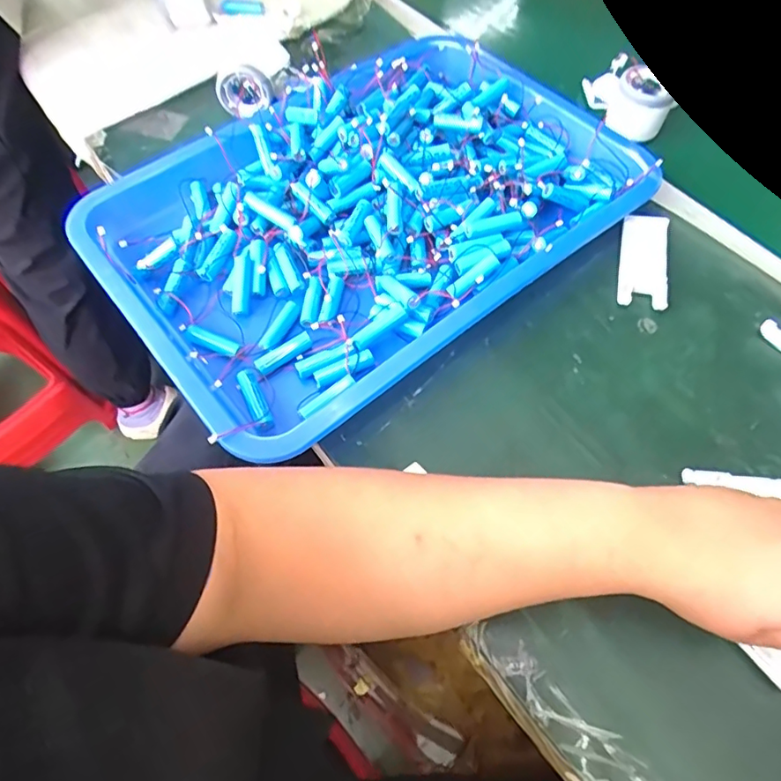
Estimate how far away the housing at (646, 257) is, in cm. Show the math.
Edges: (656, 216), (655, 310)
Actual size ≈ 8.5 cm
Apparent size = sqrt((656 - 655)^2 + (310 - 216)^2) = 94 px
Focal length ≈ 550 px
Depth = focal length * actual size / apparent size = 550 * 8.5 / 94 = 49.7 cm
